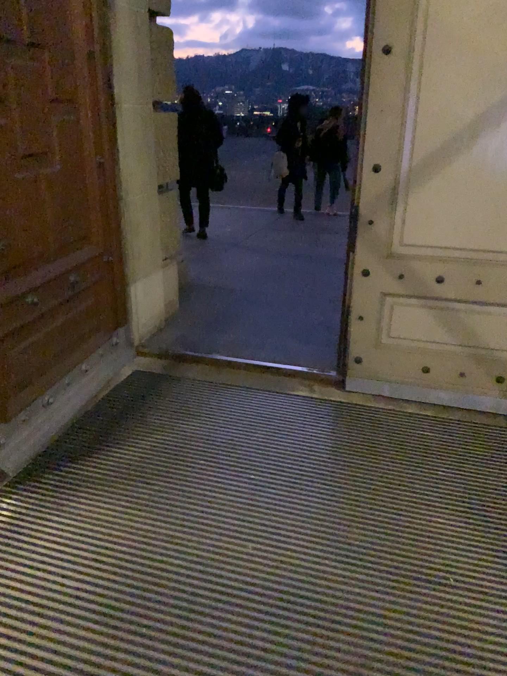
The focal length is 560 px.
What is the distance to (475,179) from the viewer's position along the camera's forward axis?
8.77 feet

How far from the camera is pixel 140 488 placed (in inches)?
93.4

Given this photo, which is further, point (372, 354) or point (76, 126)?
point (372, 354)

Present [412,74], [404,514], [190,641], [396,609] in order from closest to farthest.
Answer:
1. [190,641]
2. [396,609]
3. [404,514]
4. [412,74]

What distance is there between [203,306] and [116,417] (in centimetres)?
169

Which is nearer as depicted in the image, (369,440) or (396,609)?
(396,609)

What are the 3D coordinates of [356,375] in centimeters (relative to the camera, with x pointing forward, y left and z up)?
(323, -60, -25)

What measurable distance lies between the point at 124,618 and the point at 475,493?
1476 mm

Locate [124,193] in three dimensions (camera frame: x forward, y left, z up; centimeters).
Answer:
(331, 75, 81)

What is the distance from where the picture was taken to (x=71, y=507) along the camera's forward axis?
2.26m

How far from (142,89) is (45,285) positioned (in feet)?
4.99

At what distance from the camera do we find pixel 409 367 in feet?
10.2

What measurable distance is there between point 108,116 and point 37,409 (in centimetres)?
159

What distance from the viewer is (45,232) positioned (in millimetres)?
2553

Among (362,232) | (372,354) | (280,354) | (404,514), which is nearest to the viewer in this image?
(404,514)

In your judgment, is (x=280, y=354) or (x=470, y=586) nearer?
(x=470, y=586)

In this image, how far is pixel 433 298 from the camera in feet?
9.64

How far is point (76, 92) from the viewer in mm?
2725

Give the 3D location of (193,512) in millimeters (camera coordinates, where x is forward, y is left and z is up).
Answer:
(2242, 238, -724)

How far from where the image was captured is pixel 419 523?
7.19 ft

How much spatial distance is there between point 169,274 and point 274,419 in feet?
5.36

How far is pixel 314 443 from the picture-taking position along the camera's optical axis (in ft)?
8.88

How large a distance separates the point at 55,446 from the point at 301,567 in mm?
1321
